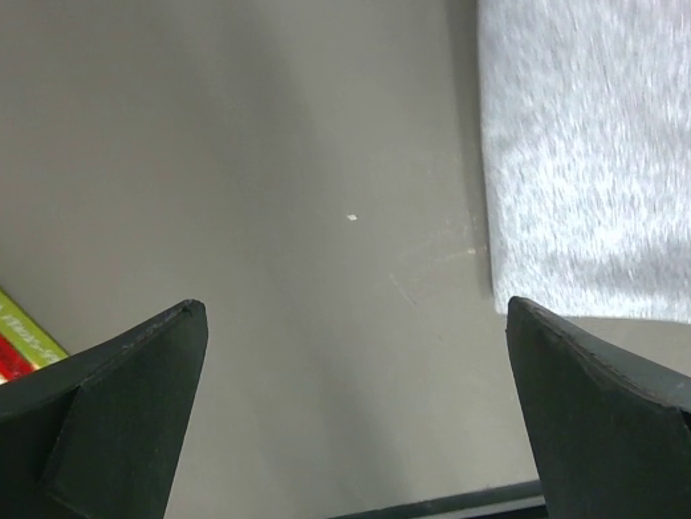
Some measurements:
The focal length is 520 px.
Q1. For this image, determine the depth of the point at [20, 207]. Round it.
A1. 12 in.

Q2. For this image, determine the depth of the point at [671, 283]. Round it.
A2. 10 in.

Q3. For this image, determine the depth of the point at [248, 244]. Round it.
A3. 12 in.

